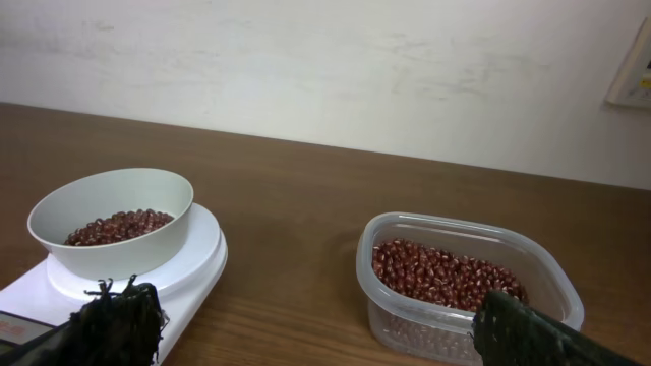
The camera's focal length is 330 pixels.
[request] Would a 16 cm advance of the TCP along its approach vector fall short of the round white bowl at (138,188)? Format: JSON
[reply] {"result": true}
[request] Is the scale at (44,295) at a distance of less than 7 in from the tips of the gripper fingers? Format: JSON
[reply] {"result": false}
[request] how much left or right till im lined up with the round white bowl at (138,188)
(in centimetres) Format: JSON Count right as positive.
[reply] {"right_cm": -18.6}
